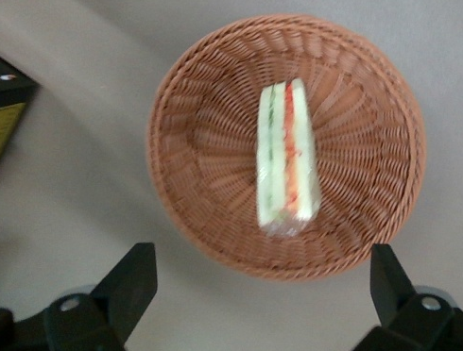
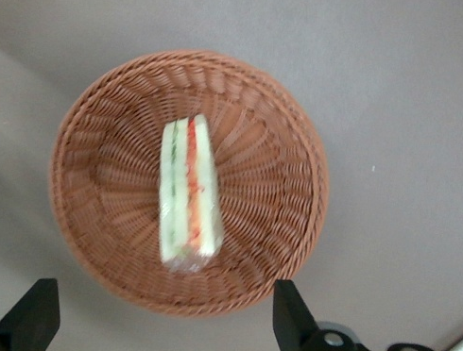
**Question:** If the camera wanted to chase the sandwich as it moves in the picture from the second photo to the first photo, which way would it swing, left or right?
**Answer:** right

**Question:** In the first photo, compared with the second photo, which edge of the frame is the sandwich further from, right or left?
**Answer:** left

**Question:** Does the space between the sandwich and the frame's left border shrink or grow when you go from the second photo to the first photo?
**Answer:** grow

